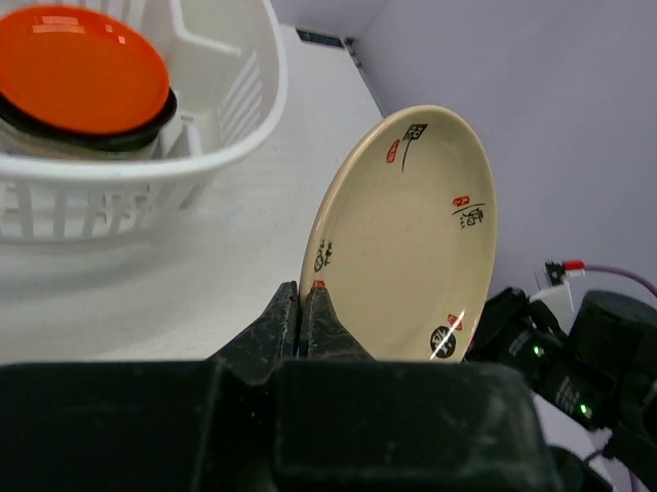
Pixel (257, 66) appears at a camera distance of 431 mm.
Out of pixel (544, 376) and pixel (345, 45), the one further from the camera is pixel (345, 45).
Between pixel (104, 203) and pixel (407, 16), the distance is 666 mm.
